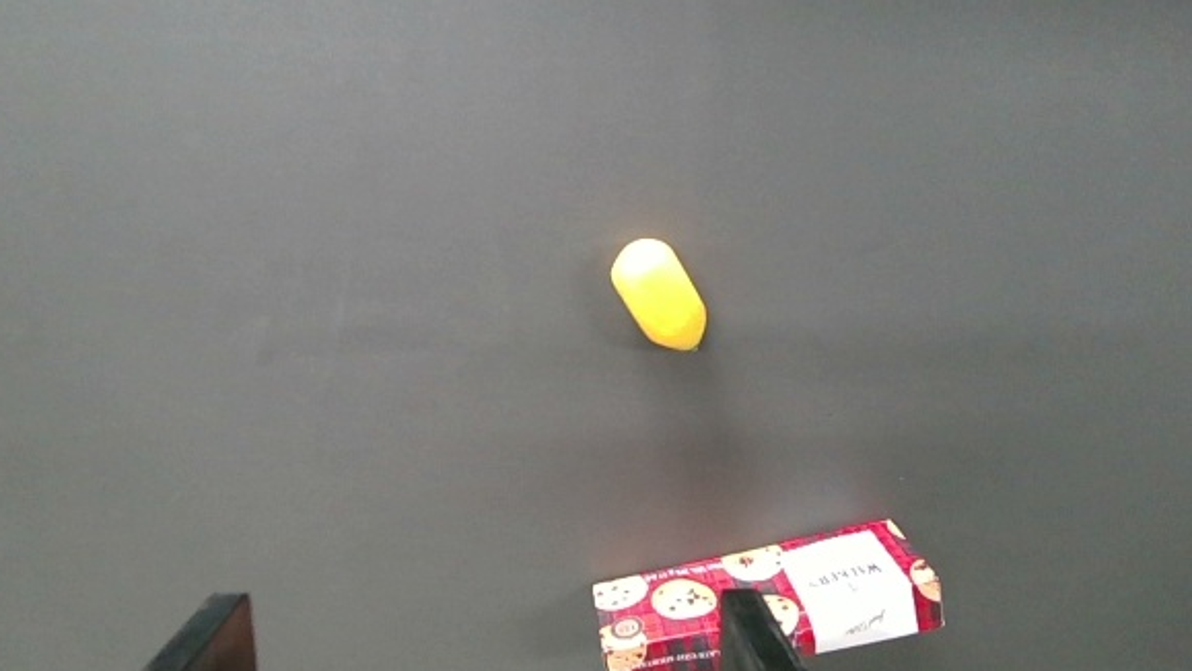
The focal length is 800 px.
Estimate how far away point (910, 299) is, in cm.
58.2
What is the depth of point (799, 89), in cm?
55.0
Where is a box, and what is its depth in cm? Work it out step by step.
Location: (855, 585)
Edges: (603, 640), (931, 569)
Apparent size = sqrt((931 - 603)^2 + (640 - 569)^2) = 336 px
Real size: about 25.3 cm
Distance from the camera = focal length * real size / apparent size = 800 * 25.3 / 336 = 60.2 cm
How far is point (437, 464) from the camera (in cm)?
60.8
